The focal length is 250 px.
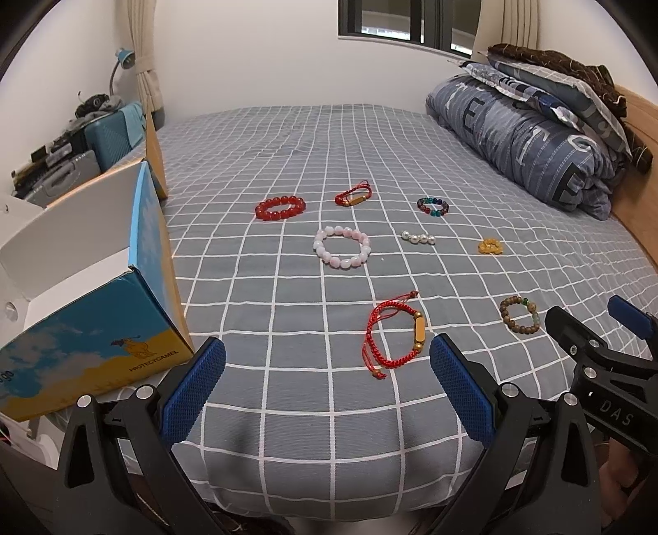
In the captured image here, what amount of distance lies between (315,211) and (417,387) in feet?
0.947

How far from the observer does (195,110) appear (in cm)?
101.8

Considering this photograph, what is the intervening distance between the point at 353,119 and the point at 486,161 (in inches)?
22.06

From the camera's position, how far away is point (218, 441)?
0.140m

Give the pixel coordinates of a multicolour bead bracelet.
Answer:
(432, 205)

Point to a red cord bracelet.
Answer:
[394, 339]

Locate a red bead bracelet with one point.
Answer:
(281, 208)

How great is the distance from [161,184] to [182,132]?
79.1cm

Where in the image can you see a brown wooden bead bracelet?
(520, 315)

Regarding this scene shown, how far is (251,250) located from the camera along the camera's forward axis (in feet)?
0.993

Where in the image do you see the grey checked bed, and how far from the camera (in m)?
(287, 164), 0.574 m

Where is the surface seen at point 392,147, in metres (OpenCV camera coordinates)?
(0.209, -0.392, 0.727)

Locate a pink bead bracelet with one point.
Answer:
(342, 245)

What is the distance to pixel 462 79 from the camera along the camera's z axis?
0.773 metres

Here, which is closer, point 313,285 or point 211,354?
point 211,354

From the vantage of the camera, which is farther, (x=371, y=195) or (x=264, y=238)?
(x=371, y=195)

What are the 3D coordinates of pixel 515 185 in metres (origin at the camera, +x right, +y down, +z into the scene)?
(0.580, -0.259, 0.587)

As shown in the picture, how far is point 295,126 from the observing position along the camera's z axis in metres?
0.883

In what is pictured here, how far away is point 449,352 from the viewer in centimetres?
9.1

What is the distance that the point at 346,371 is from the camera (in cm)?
18.9

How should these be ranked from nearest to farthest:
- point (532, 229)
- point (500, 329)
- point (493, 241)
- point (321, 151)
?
point (500, 329)
point (493, 241)
point (532, 229)
point (321, 151)

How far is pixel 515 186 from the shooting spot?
1.904 feet

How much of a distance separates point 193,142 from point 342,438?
103.9 cm
